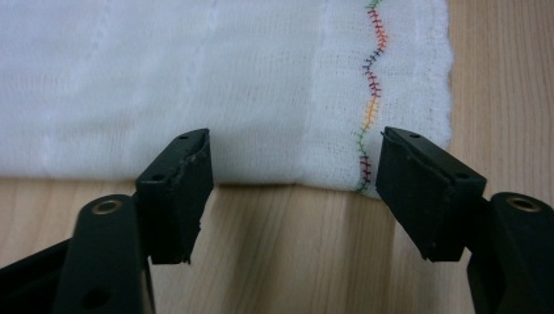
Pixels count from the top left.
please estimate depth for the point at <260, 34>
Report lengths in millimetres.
131
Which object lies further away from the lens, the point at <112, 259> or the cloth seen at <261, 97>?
cloth seen at <261, 97>
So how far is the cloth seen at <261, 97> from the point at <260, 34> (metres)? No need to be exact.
0.03
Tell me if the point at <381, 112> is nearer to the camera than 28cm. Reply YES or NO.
YES
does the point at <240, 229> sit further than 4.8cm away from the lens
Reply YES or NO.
YES
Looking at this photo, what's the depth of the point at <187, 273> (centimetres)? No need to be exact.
10
